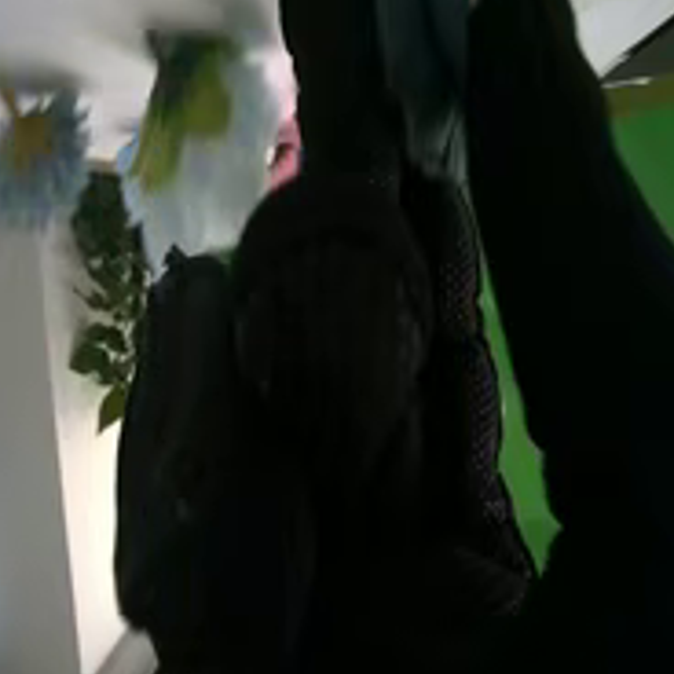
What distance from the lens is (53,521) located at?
7.962 feet

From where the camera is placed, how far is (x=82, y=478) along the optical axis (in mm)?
2516

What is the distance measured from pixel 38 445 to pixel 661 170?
2.951m

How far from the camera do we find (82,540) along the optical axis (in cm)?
251.7

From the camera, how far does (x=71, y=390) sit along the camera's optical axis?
2448 mm

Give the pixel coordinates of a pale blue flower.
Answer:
(203, 130)

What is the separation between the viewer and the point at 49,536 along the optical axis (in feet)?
7.997

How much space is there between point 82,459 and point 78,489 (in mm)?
98

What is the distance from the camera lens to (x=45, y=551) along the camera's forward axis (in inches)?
96.34

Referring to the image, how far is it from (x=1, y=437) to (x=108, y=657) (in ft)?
3.249

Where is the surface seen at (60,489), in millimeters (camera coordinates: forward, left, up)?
(2402, 1599, -494)

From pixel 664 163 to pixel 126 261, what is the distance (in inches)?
101.31

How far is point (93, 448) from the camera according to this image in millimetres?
2572

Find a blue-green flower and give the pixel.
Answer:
[426, 49]

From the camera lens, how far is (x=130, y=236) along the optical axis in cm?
248.6

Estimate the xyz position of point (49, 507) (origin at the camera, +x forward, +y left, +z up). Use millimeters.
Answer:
(2420, 1675, -557)
